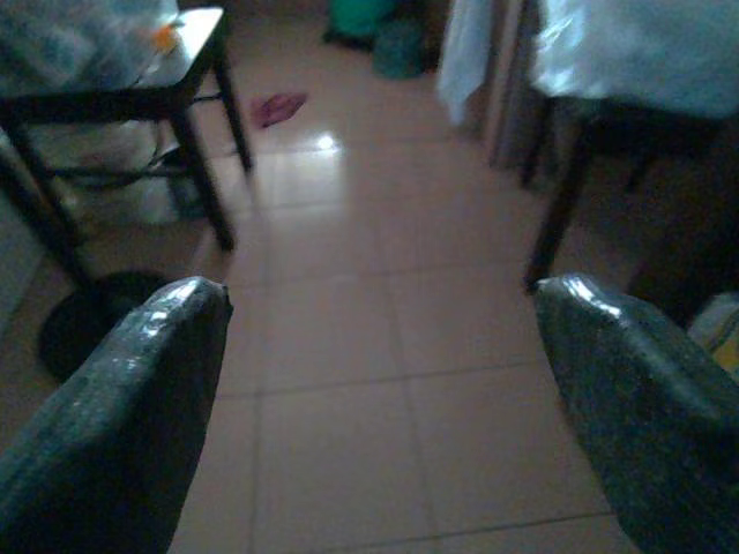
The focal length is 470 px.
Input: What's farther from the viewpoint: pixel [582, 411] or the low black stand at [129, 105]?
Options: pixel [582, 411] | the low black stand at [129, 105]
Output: the low black stand at [129, 105]
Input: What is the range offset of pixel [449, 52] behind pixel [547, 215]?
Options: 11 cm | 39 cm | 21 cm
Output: 39 cm
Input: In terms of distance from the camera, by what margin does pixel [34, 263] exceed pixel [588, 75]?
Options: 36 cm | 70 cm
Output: 36 cm
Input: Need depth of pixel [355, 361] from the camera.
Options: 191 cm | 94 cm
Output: 94 cm
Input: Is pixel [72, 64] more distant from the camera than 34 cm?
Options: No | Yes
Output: Yes
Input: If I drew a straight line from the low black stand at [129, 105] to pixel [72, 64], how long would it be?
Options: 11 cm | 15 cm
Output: 11 cm
